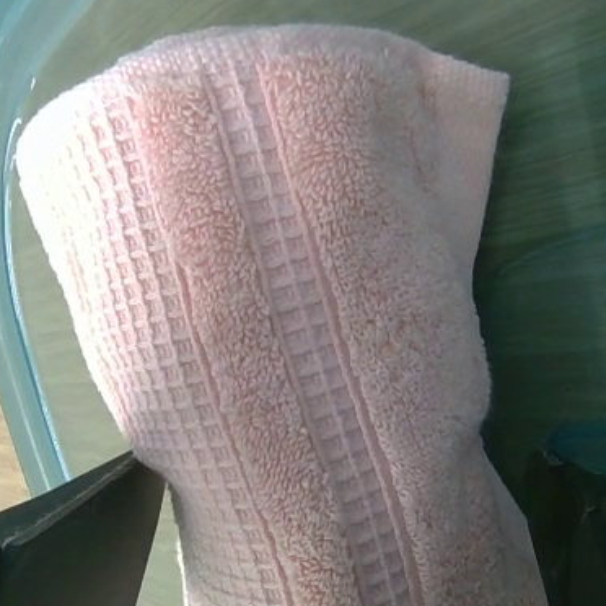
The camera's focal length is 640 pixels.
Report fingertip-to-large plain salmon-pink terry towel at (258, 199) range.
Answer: 6.5 centimetres
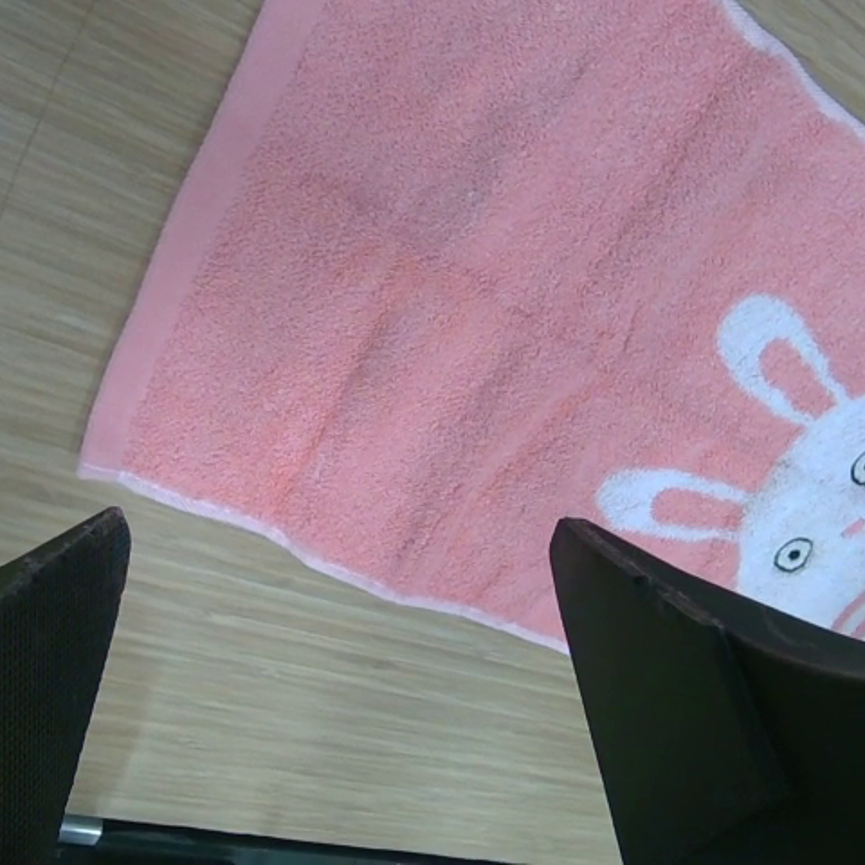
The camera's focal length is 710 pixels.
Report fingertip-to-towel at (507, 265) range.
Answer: 13.6 centimetres
